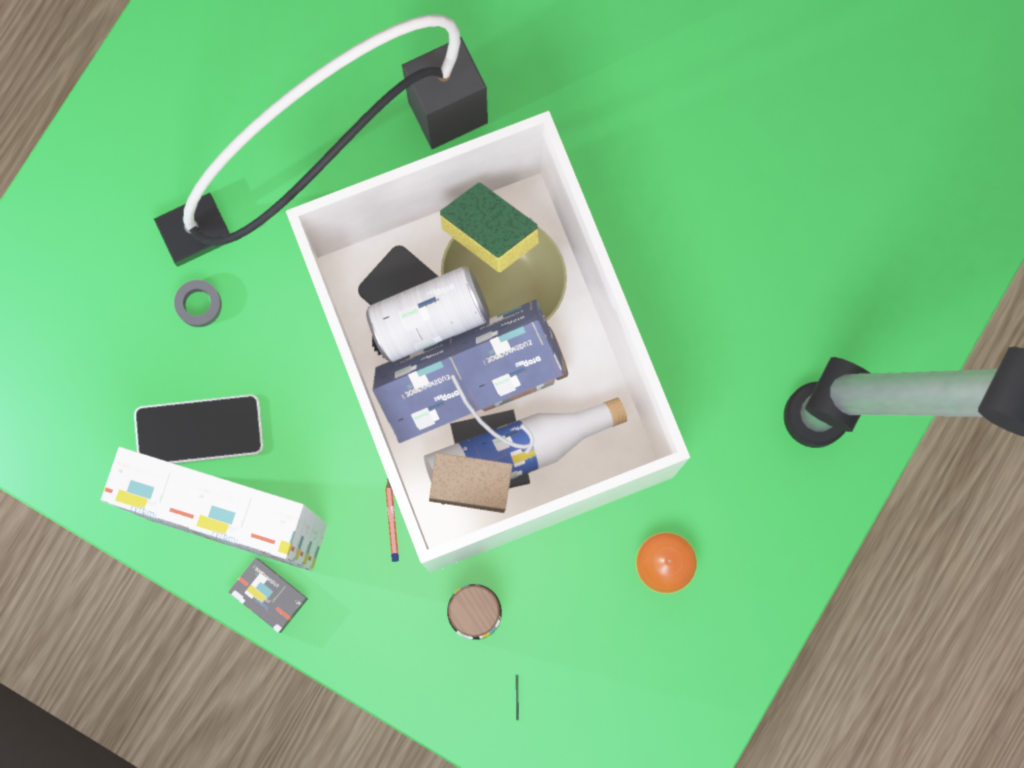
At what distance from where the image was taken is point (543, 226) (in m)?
2.319

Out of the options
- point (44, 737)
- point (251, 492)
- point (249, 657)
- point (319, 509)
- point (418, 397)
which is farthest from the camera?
point (249, 657)

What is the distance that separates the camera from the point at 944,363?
229.9 centimetres

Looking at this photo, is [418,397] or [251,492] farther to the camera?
[418,397]

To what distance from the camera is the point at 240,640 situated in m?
2.858

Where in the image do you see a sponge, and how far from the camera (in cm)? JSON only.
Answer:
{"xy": [489, 227], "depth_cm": 216.7}

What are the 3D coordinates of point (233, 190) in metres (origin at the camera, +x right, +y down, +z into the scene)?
(-0.328, -0.228, 2.327)

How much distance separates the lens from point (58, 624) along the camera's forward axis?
286.1 cm

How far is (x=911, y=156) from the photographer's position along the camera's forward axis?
2.334m

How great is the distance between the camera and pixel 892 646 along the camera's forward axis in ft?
9.377

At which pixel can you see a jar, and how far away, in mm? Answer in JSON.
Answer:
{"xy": [474, 612], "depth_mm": 2162}

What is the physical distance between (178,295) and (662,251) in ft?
1.856

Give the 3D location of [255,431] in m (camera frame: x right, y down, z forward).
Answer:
(-0.296, 0.055, 2.278)

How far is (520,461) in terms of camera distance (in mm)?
2205

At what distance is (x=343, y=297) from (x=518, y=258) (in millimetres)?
217

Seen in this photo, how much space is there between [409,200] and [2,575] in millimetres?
1026

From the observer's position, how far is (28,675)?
2851mm

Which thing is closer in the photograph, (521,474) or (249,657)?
(521,474)

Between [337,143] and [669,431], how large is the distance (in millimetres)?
470
